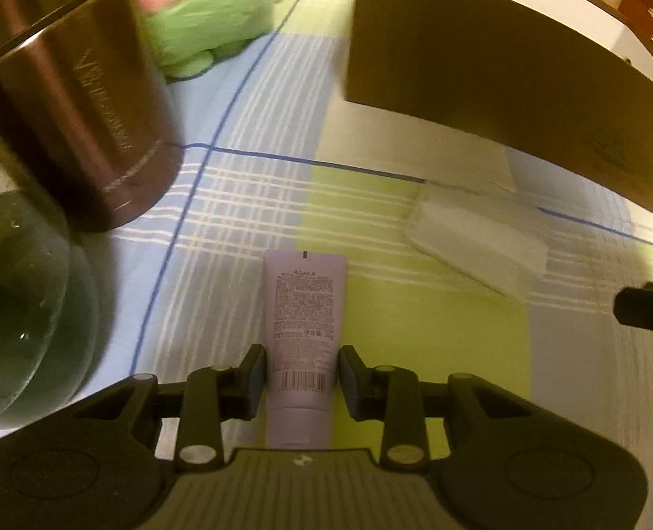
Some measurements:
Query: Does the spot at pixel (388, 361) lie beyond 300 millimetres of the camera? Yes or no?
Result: no
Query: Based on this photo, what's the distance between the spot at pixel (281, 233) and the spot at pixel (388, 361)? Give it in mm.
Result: ~93 millimetres
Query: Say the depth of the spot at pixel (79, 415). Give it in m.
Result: ~0.06 metres
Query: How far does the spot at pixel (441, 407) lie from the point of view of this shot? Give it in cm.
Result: ~9 centimetres
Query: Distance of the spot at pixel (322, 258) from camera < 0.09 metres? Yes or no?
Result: no
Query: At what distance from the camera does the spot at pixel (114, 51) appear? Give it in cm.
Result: ~12 centimetres
